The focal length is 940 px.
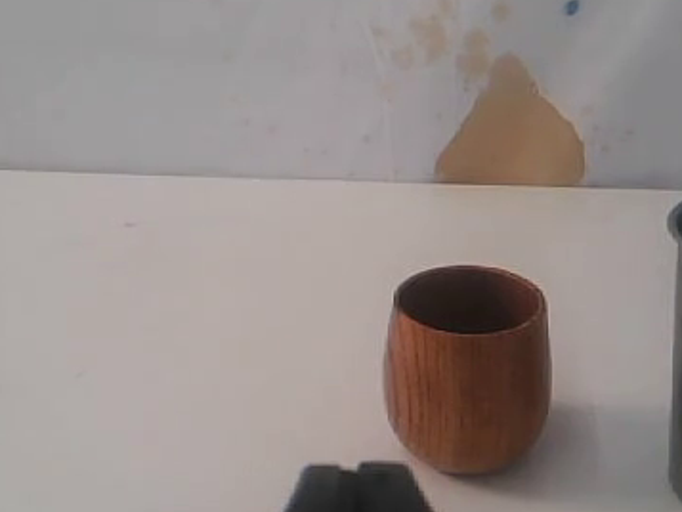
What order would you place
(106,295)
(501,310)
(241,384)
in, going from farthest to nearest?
(106,295) > (241,384) > (501,310)

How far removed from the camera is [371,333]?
0.534 m

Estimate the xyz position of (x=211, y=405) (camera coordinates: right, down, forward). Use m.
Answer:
(-0.066, 0.076, 0.473)

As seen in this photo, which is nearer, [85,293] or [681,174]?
[85,293]

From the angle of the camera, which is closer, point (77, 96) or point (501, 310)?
point (501, 310)

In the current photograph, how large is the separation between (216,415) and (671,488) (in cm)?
21.3

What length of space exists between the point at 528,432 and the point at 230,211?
0.359 metres

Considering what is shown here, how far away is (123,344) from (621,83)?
0.400 m

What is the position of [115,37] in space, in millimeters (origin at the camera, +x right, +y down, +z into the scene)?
(-172, -167, 720)

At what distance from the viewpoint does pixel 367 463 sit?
42.8cm

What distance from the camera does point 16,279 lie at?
1.982 ft

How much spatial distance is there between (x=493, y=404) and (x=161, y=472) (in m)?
0.154

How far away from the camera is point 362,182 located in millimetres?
749

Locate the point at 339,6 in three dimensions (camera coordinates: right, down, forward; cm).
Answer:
(-0.1, -18.1, 68.6)

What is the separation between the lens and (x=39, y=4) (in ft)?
2.353

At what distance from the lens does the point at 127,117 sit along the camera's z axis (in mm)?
750

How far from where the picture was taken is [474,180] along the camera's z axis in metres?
0.735

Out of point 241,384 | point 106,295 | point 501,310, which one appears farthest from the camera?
point 106,295

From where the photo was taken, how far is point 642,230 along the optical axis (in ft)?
2.144

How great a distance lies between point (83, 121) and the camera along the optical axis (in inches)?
29.81

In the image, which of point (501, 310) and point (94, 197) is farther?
point (94, 197)

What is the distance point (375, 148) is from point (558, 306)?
0.233 meters

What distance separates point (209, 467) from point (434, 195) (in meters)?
0.352
